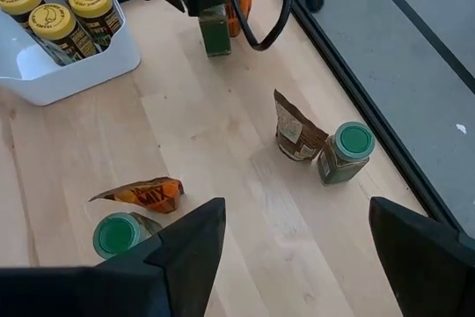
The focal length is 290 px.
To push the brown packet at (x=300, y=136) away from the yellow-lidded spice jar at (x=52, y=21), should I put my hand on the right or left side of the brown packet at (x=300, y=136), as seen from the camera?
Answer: left
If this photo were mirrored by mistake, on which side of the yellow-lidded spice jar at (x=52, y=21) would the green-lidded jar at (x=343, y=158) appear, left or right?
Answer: left
